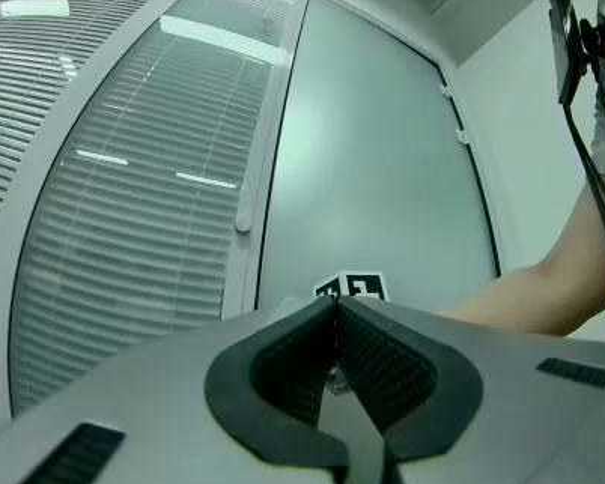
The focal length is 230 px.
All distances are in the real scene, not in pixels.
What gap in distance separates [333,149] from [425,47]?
1.128 meters

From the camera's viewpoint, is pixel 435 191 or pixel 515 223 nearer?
pixel 435 191

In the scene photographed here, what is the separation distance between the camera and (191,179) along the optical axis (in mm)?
418

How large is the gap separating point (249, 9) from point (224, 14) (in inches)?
4.00

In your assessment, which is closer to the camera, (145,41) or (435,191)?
(145,41)

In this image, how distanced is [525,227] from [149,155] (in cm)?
137.1

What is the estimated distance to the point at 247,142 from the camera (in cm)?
46.2

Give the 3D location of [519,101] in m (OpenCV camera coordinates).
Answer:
(1.114, -0.662, 0.697)

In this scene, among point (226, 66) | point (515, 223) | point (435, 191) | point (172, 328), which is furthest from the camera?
point (515, 223)

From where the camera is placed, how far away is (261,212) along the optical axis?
446mm

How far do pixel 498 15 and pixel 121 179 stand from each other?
8.057 ft

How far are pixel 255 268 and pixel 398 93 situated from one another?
80.6cm

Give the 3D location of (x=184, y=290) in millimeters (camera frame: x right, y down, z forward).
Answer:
(-205, 91, 391)

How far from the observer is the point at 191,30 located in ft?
1.468

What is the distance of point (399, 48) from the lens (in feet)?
2.625

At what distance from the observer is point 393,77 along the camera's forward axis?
71.4 cm

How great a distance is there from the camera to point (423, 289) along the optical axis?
570 mm

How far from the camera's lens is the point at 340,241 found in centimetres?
51.5

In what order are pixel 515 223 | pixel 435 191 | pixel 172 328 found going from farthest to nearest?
pixel 515 223, pixel 435 191, pixel 172 328

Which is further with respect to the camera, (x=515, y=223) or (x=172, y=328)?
(x=515, y=223)

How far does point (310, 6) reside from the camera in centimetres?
63.5

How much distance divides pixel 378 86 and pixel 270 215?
0.641 meters

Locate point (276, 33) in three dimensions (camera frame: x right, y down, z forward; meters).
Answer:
(-0.109, -0.659, 0.541)
